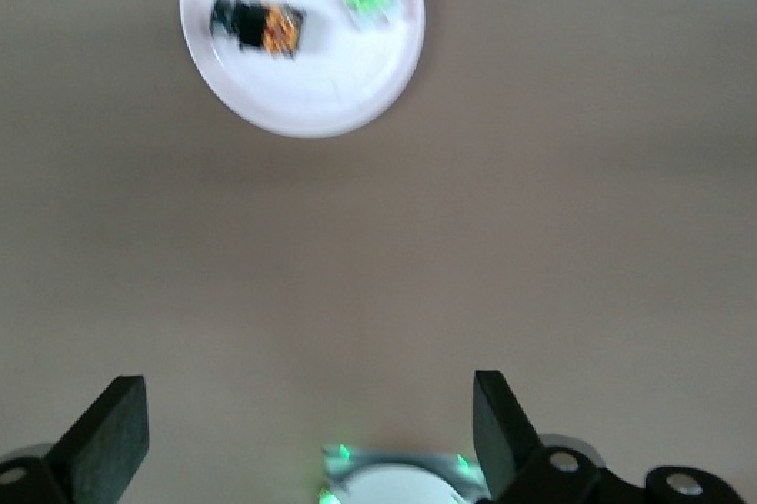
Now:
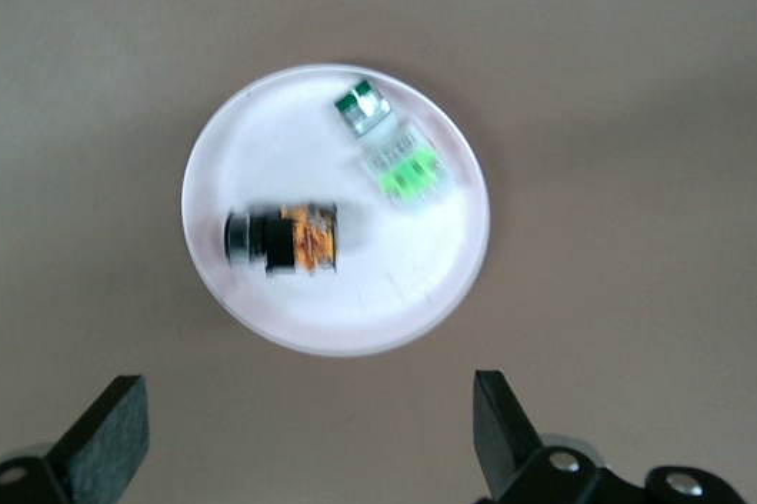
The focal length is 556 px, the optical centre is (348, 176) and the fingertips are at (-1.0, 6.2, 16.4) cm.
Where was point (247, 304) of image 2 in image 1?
[218, 74]
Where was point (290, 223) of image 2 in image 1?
[266, 12]
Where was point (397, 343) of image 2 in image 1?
[324, 135]
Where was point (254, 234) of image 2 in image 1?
[235, 16]
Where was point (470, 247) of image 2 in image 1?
[399, 71]
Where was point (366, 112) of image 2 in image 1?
out of view
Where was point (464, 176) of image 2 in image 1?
[410, 12]
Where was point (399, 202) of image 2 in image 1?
[354, 15]
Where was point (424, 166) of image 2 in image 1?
out of view
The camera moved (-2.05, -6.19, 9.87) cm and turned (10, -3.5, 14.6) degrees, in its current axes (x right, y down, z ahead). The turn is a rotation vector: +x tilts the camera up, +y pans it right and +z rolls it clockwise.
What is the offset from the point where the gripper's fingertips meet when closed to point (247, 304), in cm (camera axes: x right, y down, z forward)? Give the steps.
Same point in image 1: (218, 74)
Lens distortion: small
Corrected for the turn = (218, 74) rotated by (-10, 3.5, -14.6) degrees = (246, 203)
Parallax in y = 203 - 304 = -101 px
Pixels from centre = 203 - 176 = 27 px
Depth = (focal length * move down - pixels from centre * move ahead) / parallax = (556 * (-6.19) - 27 * 9.87) / (-101) = (-3441.64 - 266.49) / (-101) = -3708.13 / (-101) = 36.7 cm
Right of the camera = (x - centre x) * depth / focal length = (247 - 348) * 36.7 / 556 = -6.7 cm
Down from the camera = (y - centre y) * depth / focal length = (304 - 176) * 36.7 / 556 = 8.4 cm
Offset = (right, down, depth) - fingertips = (-6.7, 8.4, 36.7) - (-1.0, 6.2, 16.4) = (-5.7, 2.2, 20.3) cm
Would the fingertips close on that exact spot? no
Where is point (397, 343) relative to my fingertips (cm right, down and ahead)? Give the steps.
Same point in image 1: (324, 135)
Lens distortion: small
Corrected for the turn = (324, 135) rotated by (-10, 3.5, -14.6) degrees = (360, 234)
Parallax in y = 234 - 343 = -109 px
Pixels from centre = 234 - 176 = 58 px
Depth = (focal length * move down - pixels from centre * move ahead) / parallax = (556 * (-6.19) - 58 * 9.87) / (-109) = (-3441.64 - 572.46) / (-109) = -4014.1 / (-109) = 36.8 cm
Right of the camera = (x - centre x) * depth / focal length = (397 - 348) * 36.8 / 556 = 3.2 cm
Down from the camera = (y - centre y) * depth / focal length = (343 - 176) * 36.8 / 556 = 11.1 cm
Offset = (right, down, depth) - fingertips = (3.2, 11.1, 36.8) - (-1.0, 6.2, 16.4) = (4.2, 4.9, 20.4) cm
Would the fingertips close on that exact spot? no
